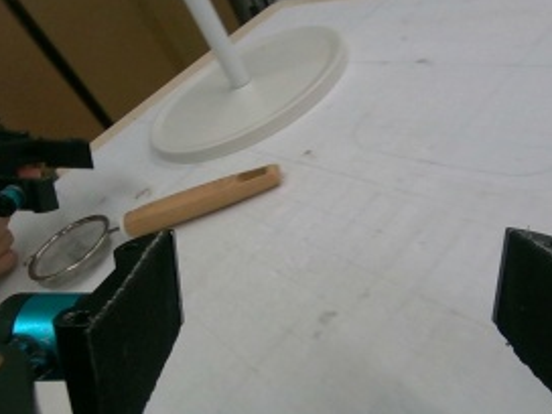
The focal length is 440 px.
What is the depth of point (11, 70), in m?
1.526
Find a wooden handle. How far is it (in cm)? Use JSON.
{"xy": [197, 201], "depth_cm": 30.5}
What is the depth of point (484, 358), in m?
0.164
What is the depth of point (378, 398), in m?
0.171
